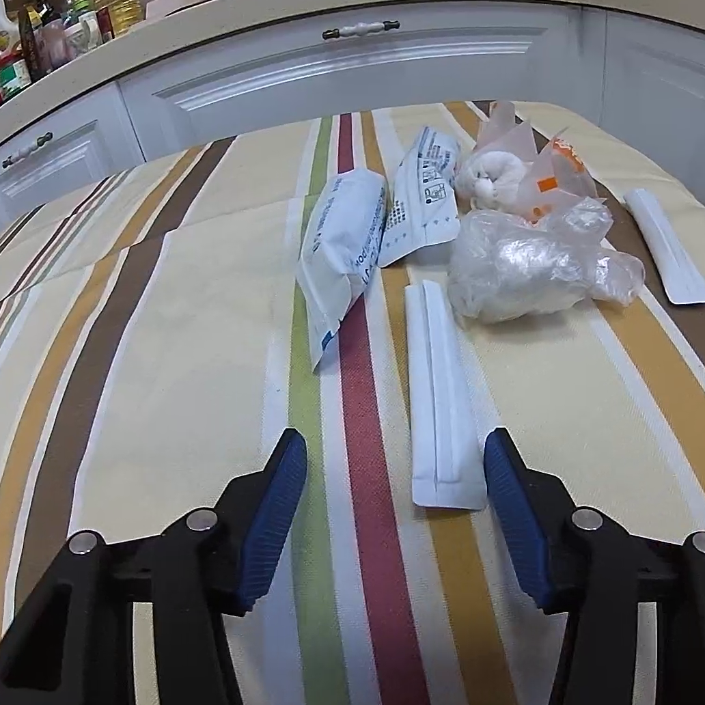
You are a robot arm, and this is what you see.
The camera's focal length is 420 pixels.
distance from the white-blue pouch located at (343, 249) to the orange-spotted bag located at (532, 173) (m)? Around 0.093 metres
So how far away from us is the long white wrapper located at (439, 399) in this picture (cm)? Around 13.4 centimetres
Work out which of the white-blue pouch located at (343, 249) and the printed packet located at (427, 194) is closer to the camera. The white-blue pouch
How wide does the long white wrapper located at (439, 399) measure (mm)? Around 21 millimetres
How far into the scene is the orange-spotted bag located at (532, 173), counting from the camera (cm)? Around 17.5 centimetres
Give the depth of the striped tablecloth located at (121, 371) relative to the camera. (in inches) Around 6.5 inches
